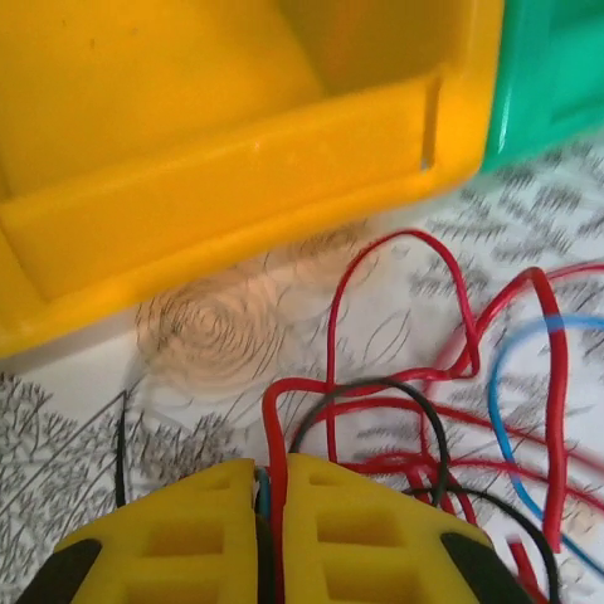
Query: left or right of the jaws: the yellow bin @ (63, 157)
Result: Left
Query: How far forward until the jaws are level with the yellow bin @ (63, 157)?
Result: 2.7 in
